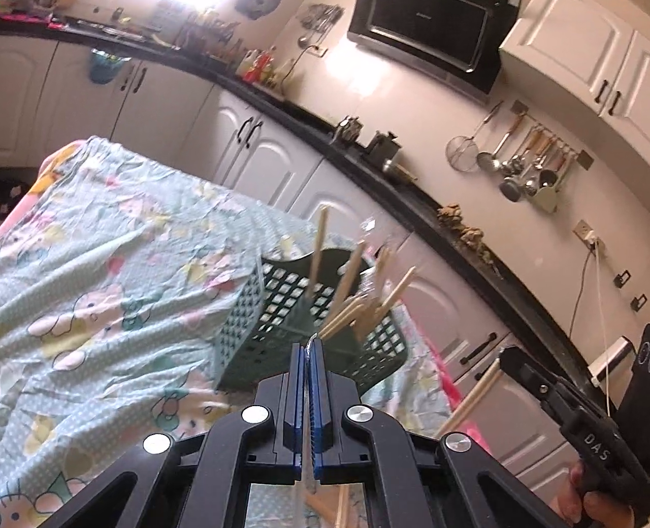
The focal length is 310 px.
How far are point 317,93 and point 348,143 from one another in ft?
1.89

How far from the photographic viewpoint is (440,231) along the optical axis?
31.90 inches

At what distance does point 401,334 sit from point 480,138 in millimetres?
1236

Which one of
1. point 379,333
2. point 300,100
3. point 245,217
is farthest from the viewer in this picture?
point 300,100

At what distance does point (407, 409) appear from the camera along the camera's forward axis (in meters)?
0.43

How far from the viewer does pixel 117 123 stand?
3.562 feet

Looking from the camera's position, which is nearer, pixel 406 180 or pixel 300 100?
pixel 406 180

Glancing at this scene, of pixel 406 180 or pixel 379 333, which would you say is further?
pixel 406 180

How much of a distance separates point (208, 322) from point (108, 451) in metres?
0.19

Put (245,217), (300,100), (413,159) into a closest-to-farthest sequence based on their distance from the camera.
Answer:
(245,217)
(413,159)
(300,100)

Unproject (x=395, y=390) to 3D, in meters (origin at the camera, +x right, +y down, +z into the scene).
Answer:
(0.111, 0.192, 0.445)

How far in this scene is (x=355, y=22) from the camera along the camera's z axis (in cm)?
135.4

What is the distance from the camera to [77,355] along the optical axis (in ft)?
0.67

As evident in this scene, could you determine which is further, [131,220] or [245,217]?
[245,217]

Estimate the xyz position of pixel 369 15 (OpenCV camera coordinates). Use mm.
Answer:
(268, -1341, 1283)

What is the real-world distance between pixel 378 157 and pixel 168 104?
1016 mm

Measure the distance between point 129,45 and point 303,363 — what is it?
143.7 cm

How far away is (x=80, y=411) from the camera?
0.17 m

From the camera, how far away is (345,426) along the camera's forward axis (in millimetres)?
76

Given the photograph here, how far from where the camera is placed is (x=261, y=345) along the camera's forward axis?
0.26 m

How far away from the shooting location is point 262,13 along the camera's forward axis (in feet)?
5.10

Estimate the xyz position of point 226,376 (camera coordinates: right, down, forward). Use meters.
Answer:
(-0.093, 0.107, 0.274)

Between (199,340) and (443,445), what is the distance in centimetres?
30.2
